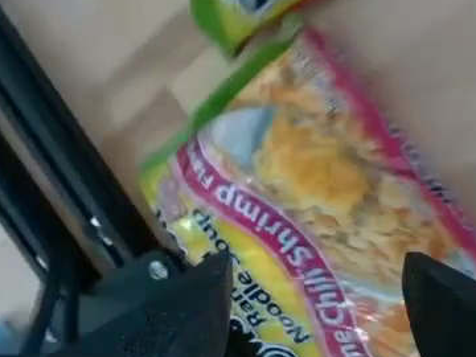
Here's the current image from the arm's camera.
lateral correction for the yellow-green-red packet at (339, 216)	right
